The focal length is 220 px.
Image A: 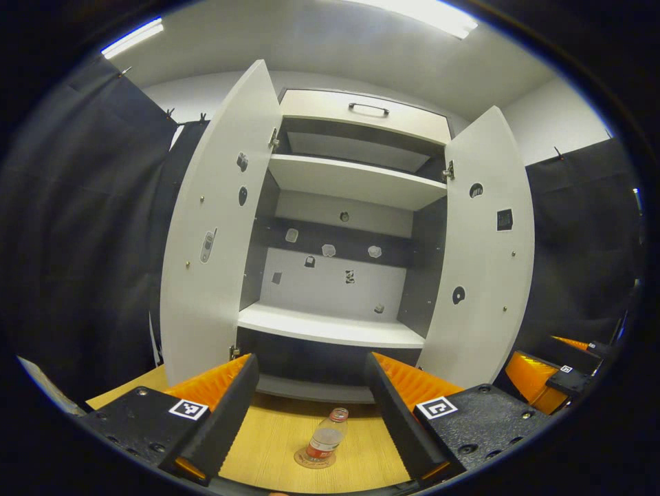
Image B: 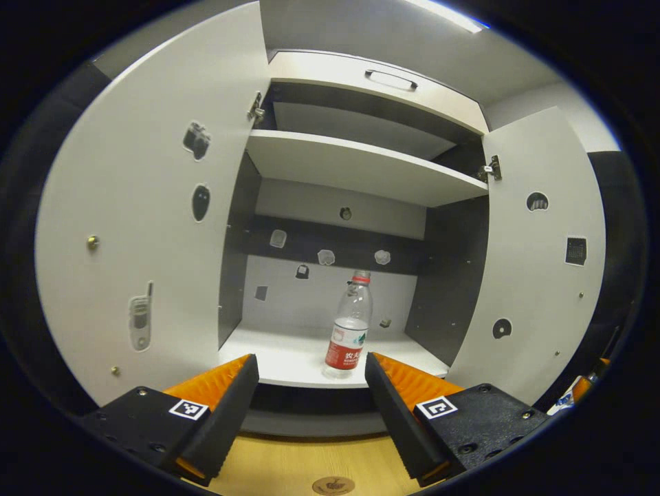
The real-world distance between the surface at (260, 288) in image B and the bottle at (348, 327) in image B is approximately 0.300 m.
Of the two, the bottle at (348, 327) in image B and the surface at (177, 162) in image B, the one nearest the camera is the surface at (177, 162) in image B.
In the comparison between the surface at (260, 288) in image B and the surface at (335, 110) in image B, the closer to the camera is the surface at (335, 110) in image B.
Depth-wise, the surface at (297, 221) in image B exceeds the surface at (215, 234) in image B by 0.309 m.
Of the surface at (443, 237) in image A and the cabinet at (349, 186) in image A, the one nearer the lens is the surface at (443, 237) in image A.
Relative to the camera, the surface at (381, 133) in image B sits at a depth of 0.490 m.
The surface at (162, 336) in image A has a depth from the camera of 0.184 m.
